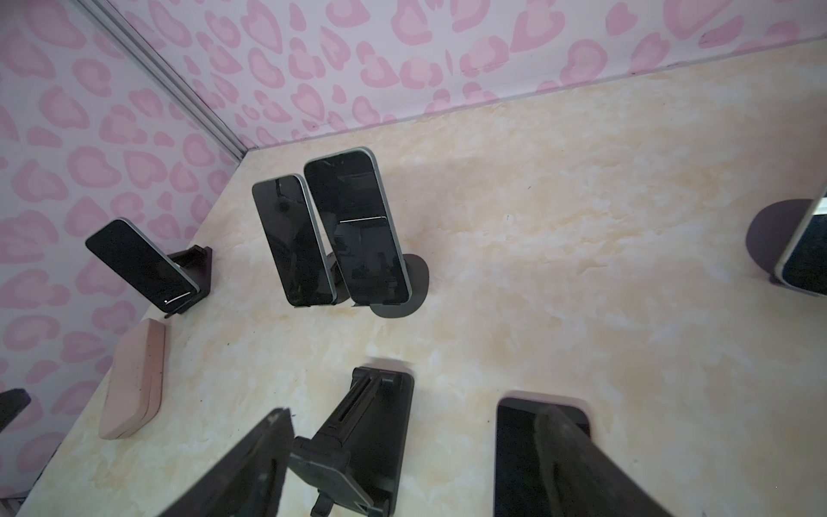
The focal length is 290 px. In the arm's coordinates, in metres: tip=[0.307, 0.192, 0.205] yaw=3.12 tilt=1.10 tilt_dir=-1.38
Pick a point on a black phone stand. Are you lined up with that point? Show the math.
Black phone stand: pixel (337, 456)
Spot straight below the gripper: (495, 450)
Error right in the image ≈ -0.101 m
Error up in the image ≈ -0.004 m
Image right, in the arm's axes = (cos(yaw), sin(yaw)) = (cos(3.12), sin(3.12)) = (-1.000, 0.022)
Image up, in the arm's axes = (-sin(yaw), cos(yaw)) = (-0.022, -1.000)
Move = error right × image right + error up × image up = -0.101 × (-1.000, 0.022) + (-0.004) × (-0.022, -1.000) = (0.101, 0.002) m
New position = tip + move = (0.307, 0.192) + (0.101, 0.002) = (0.408, 0.194) m
Length of the move = √(0.101² + 0.002²) = 0.101 m
Lined up (within 0.02 m)? 0.101 ≥ 0.02, so no
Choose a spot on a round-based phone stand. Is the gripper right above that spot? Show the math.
Round-based phone stand: pixel (418, 268)
Spot straight below the gripper: (495, 450)
Error right in the image ≈ -0.066 m
Error up in the image ≈ 0.184 m
Image right, in the arm's axes = (cos(yaw), sin(yaw)) = (cos(3.12), sin(3.12)) = (-1.000, 0.022)
Image up, in the arm's axes = (-sin(yaw), cos(yaw)) = (-0.022, -1.000)
Move = error right × image right + error up × image up = -0.066 × (-1.000, 0.022) + 0.184 × (-0.022, -1.000) = (0.062, -0.185) m
New position = tip + move = (0.307, 0.192) + (0.062, -0.185) = (0.369, 0.007) m
Length of the move = √(0.062² + (-0.185)²) = 0.195 m
Lined up (within 0.02 m)? 0.195 ≥ 0.02, so no
